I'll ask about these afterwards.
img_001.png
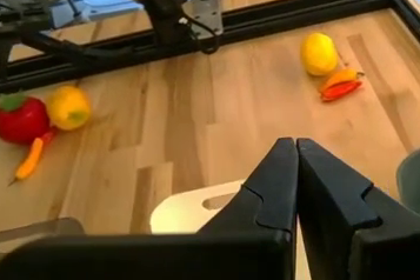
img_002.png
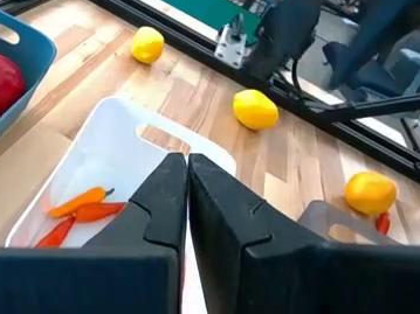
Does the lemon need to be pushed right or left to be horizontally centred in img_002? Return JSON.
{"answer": "left"}

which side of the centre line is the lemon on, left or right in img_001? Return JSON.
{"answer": "right"}

